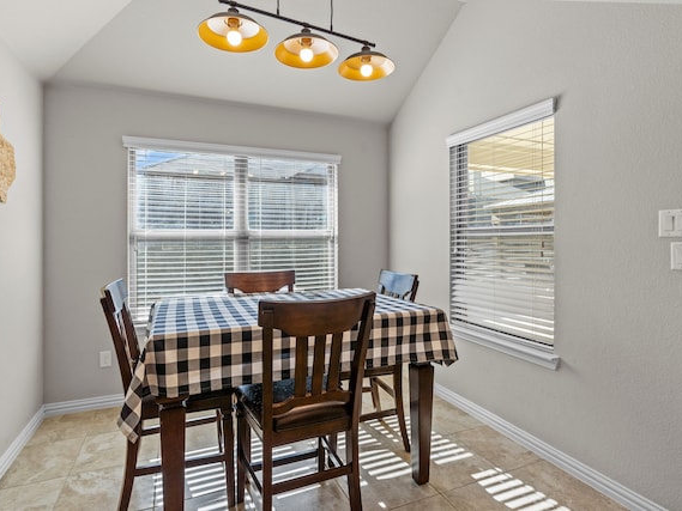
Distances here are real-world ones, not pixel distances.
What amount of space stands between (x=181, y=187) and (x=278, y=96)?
3.54ft

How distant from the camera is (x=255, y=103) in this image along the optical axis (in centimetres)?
334

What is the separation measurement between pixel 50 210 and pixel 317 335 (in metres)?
2.44

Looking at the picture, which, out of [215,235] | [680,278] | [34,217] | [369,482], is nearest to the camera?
[680,278]

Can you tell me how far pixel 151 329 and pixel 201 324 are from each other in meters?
0.19

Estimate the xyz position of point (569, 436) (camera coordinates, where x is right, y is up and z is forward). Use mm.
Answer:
(1218, -964, 2190)

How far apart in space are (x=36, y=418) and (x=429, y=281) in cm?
294

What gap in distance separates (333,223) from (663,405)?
2.65 meters

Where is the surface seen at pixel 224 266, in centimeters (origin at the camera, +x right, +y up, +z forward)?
(-96, -9, 334)

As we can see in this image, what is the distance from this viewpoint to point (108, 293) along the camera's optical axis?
1.61 meters

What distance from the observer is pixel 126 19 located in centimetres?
259

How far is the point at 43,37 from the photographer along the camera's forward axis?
7.61 feet

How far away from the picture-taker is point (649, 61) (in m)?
1.81

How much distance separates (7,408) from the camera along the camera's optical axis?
2.19 m

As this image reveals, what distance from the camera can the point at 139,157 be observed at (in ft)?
9.97

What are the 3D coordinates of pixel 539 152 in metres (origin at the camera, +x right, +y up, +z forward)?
(1.16, 0.60, 2.39)

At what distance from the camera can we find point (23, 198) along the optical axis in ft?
7.94

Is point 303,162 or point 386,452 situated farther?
point 303,162

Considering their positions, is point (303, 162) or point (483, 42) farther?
point (303, 162)

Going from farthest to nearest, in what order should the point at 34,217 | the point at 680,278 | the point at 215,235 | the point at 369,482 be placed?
the point at 215,235
the point at 34,217
the point at 369,482
the point at 680,278

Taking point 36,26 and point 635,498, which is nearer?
point 635,498

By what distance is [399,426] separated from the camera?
2.46 metres

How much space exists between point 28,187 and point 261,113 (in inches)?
69.3
